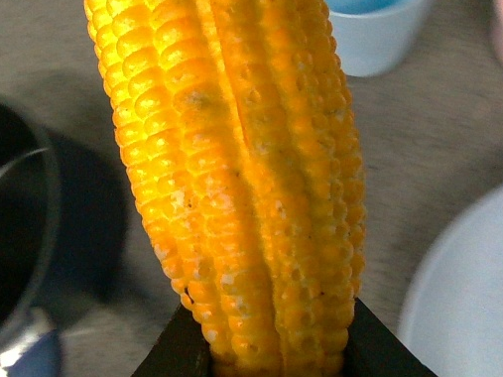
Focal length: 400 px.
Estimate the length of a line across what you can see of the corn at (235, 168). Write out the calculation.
Actual size ≈ 4.6 cm
Edges: (134, 195), (357, 138)
Size in pixels = √((357 − 134)² + (195 − 138)²) = 230 px
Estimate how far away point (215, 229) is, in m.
0.07
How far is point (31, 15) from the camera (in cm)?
37.3
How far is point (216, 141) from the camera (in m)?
0.07
